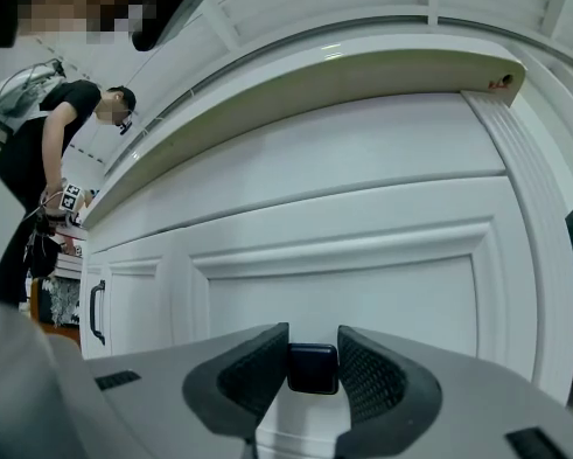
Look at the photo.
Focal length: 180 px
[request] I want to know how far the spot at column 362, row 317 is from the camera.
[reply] Roughly 0.088 metres.
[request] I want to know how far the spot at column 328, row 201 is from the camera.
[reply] Roughly 0.114 metres.
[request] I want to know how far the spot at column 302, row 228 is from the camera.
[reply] Roughly 0.116 metres.
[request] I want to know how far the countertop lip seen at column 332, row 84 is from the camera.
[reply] Roughly 0.127 metres.
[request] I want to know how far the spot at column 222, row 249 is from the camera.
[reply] Roughly 0.140 metres.
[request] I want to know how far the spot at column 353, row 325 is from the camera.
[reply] Roughly 0.089 metres.
